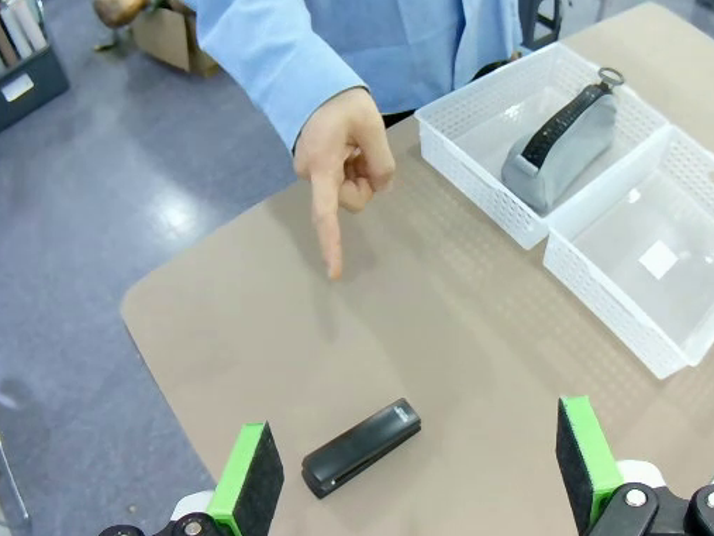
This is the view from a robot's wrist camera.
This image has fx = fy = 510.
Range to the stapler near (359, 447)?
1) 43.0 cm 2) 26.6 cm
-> 1
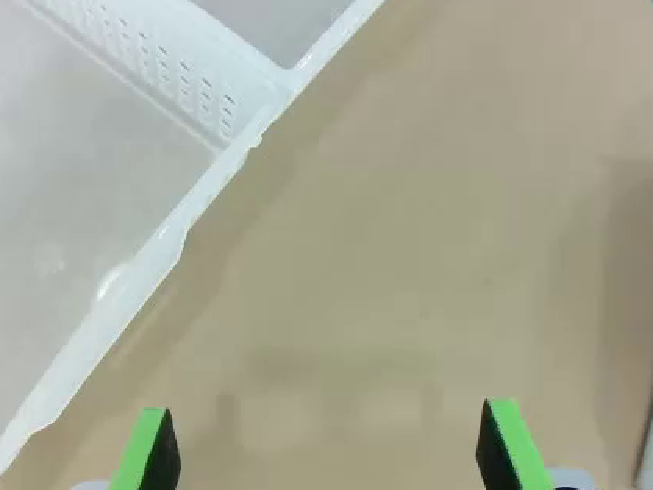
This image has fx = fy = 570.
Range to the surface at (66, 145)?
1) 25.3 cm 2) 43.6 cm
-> 1
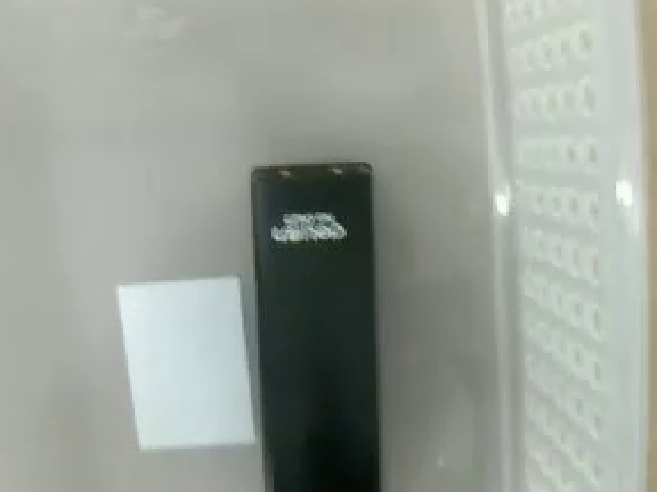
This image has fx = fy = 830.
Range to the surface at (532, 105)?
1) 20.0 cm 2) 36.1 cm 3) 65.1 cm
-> 1
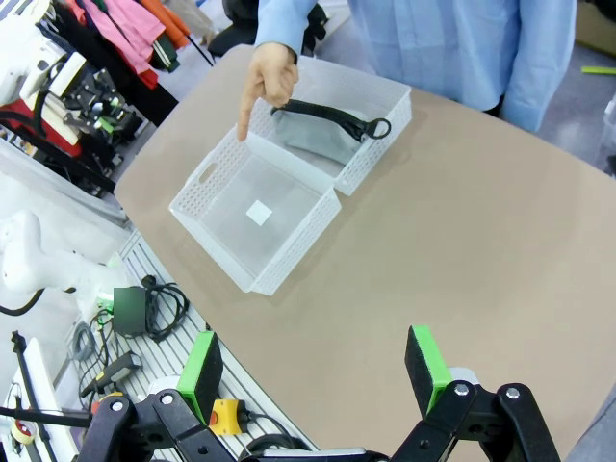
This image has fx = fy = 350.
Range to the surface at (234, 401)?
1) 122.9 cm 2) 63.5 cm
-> 2
